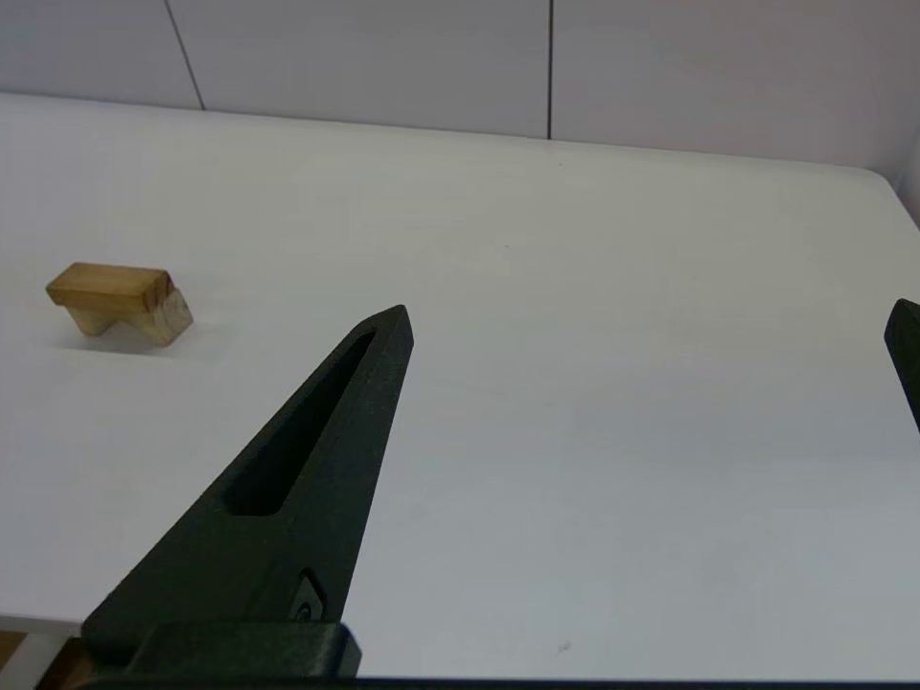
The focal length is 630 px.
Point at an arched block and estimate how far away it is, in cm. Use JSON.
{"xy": [118, 301], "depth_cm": 37.3}
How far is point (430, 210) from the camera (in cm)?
55.8
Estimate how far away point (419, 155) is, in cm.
63.9
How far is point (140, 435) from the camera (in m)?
0.346
